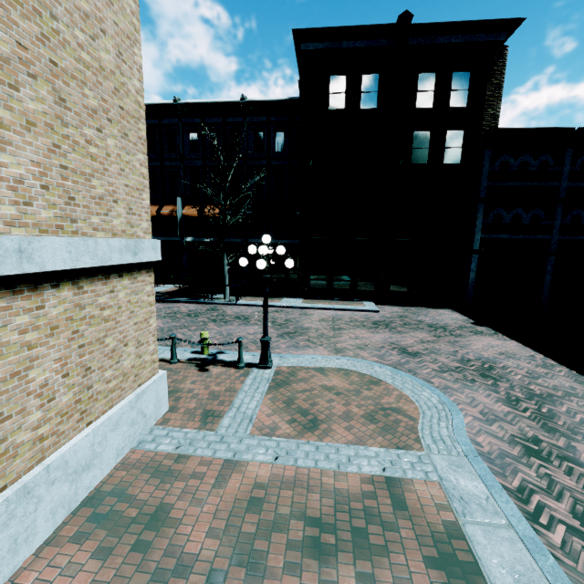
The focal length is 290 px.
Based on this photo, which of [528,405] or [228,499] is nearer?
[228,499]

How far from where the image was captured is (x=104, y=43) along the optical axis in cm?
416

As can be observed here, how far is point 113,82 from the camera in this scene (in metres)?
4.36

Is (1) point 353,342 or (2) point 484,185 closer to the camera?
(1) point 353,342

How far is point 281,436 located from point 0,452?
381 cm

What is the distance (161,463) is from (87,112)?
5.24 meters

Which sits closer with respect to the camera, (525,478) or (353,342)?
(525,478)

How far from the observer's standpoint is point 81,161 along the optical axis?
3.86 metres

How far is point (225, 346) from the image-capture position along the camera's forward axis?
33.8 feet

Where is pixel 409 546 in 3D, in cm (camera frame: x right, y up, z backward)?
(139, -302, -347)

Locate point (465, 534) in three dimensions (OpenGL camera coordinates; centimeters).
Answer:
(215, -299, -361)

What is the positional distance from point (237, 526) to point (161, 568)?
89 cm

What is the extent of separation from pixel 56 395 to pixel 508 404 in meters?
8.79

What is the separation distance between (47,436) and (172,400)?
3058 mm

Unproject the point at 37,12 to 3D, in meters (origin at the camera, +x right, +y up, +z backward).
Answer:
(-2.79, 3.08, -3.21)

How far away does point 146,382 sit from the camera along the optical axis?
5.47 meters

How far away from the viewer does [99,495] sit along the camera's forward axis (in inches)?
160

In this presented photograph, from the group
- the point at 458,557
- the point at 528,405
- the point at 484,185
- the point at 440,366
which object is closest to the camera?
the point at 458,557

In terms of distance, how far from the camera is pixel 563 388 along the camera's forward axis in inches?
306

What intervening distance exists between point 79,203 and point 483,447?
7675 millimetres

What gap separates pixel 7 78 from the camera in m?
2.94

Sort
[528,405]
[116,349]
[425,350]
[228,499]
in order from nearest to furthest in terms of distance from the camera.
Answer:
[228,499] < [116,349] < [528,405] < [425,350]

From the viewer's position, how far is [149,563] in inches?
127
